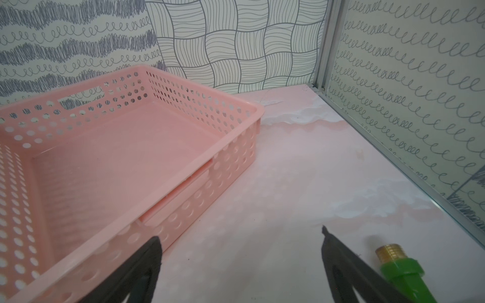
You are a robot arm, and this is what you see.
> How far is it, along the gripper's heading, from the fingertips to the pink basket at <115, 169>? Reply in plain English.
154 mm more.
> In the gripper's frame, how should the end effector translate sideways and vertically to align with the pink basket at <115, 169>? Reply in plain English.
Move 192 mm left and 53 mm down.
